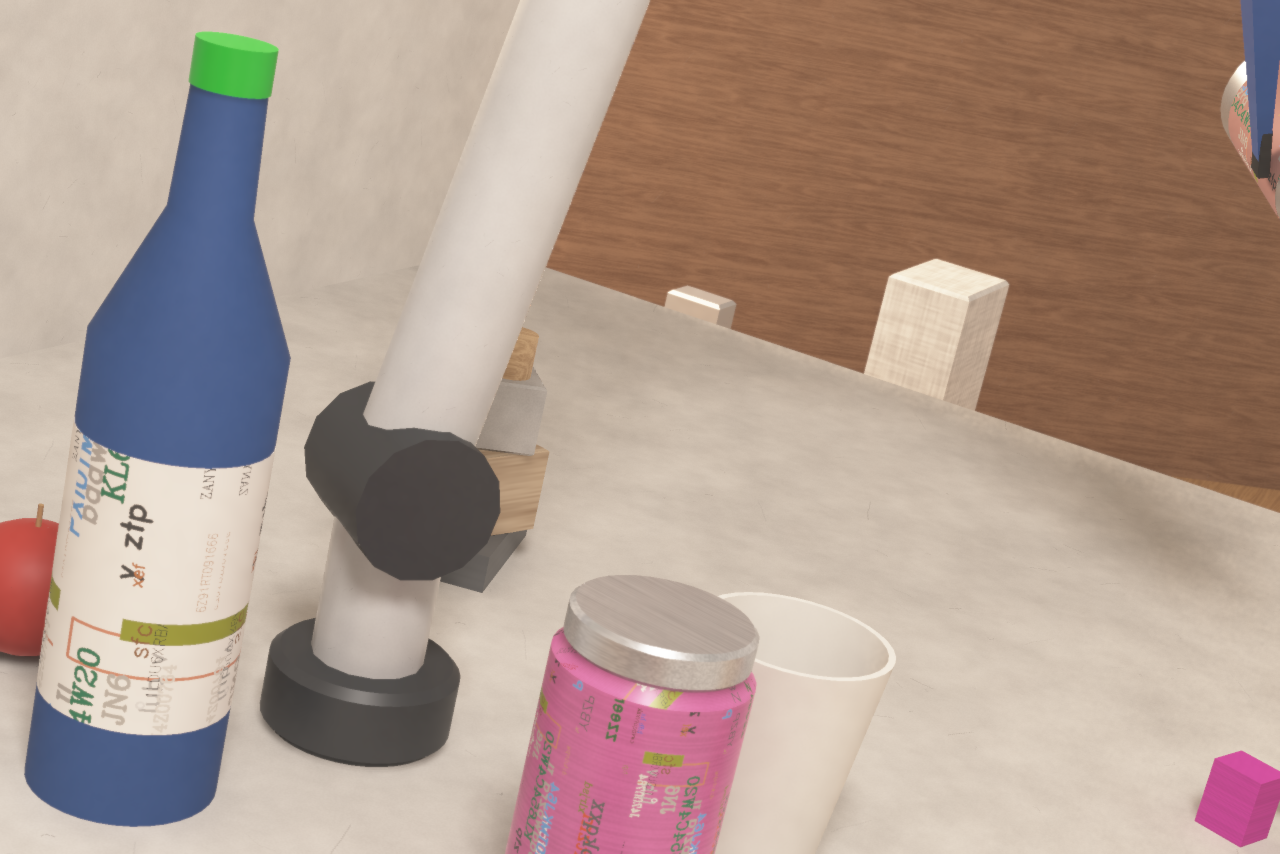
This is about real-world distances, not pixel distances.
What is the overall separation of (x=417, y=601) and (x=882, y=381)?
2.763 ft

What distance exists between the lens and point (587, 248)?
408.9 cm

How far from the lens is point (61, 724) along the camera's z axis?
0.833 metres

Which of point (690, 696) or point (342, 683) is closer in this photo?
point (690, 696)

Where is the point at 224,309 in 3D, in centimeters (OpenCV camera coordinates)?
(-15.1, -4.3, 79.0)

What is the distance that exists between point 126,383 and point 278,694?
19.4 cm

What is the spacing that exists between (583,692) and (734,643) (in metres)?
0.057

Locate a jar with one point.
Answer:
(637, 722)

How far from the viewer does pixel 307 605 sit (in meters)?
1.073

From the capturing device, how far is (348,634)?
3.033 feet

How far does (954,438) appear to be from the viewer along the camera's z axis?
1601mm

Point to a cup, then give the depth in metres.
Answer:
(801,721), 0.869 metres

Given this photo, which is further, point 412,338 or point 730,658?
point 412,338

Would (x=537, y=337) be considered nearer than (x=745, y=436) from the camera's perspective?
Yes

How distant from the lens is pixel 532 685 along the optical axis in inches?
40.97

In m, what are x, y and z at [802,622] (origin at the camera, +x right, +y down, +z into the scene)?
(0.070, 0.084, 0.938)

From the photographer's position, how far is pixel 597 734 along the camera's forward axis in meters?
0.764

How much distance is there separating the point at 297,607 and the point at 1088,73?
3.388 metres

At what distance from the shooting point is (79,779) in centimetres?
83.4
